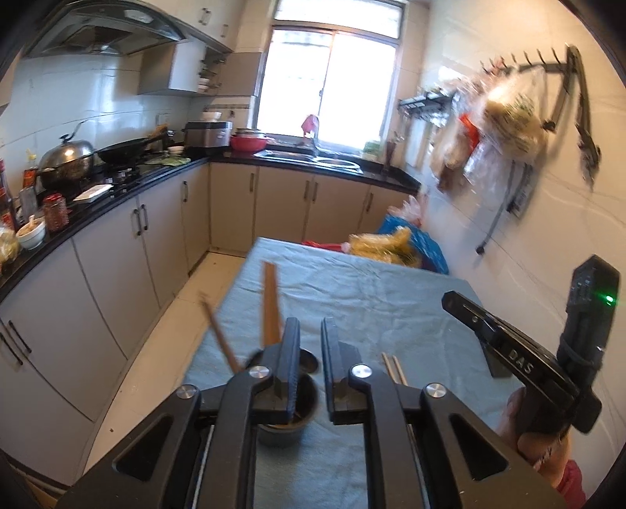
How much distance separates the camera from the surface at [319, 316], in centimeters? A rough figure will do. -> Somewhere near 48 cm.
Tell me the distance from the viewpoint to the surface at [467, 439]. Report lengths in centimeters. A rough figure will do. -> Roughly 5 cm from the viewpoint.
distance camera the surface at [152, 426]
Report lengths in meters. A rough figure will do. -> I'd estimate 0.05 m.
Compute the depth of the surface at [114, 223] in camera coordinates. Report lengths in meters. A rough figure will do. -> Somewhere near 0.70 m.
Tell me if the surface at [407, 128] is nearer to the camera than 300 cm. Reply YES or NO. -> YES.
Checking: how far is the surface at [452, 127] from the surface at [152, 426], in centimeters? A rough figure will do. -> I'd say 132 cm.
